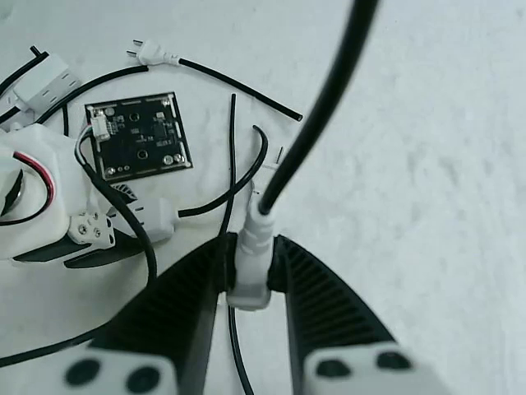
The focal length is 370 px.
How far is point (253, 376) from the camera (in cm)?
23.8
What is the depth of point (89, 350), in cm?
7.9
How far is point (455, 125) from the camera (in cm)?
26.8
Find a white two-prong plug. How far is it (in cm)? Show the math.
Location: (253, 267)
Edges: (235, 252), (272, 254)
Apparent size = sqrt((272 - 235)**2 + (254 - 252)**2) = 37 px
Actual size ~ 1.3 cm
Depth = focal length * actual size / apparent size = 370 * 1.3 / 37 = 13.0 cm
